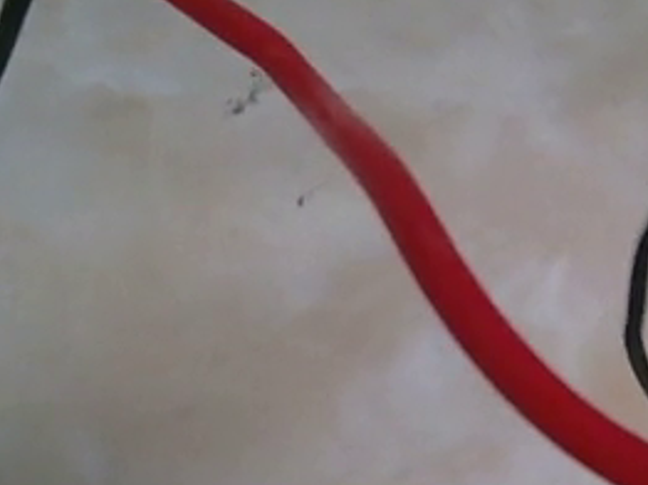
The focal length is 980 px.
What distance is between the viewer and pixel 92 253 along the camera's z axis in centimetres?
16.3

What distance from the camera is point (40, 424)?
0.500 ft

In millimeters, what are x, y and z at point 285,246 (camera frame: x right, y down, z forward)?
(-6, 1, 169)

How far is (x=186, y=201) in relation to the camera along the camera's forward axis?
0.555ft

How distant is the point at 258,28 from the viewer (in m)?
0.18

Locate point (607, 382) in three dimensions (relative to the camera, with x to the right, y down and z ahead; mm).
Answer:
(51, 25, 171)

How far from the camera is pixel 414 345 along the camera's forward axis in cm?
16.7

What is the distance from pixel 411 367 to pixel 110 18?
3.06 inches

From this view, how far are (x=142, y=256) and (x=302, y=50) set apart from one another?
0.05m

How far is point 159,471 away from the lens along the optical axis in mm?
153

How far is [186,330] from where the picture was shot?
0.530 ft

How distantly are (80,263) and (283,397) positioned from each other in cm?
3.8

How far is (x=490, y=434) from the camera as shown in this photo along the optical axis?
16.4 centimetres

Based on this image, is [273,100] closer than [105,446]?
No

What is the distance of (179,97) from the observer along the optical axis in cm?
17.5

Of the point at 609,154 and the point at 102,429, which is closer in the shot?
the point at 102,429

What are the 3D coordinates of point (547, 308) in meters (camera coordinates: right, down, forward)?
(0.041, 0.012, 0.174)

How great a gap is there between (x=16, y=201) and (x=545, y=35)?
0.10 meters

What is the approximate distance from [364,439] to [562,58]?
0.09 metres
